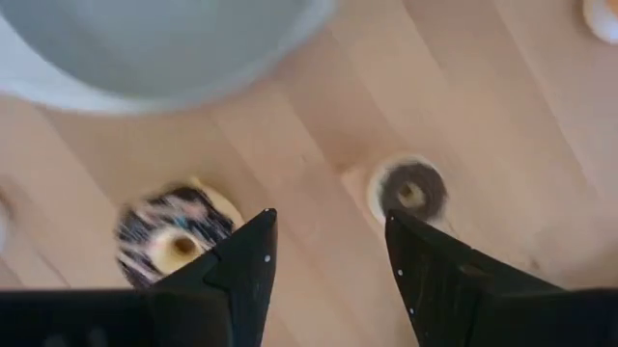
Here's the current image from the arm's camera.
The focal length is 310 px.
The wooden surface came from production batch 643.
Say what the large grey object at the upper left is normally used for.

Holding or serving things like food

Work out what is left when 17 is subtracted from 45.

Subtracting 17 from 45 leaves 28.

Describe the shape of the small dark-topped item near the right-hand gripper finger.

Round, like a ring

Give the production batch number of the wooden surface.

Batch 643

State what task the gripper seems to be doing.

The gripper seems to be reaching to pick up a small donut.

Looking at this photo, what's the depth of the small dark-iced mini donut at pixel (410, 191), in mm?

190

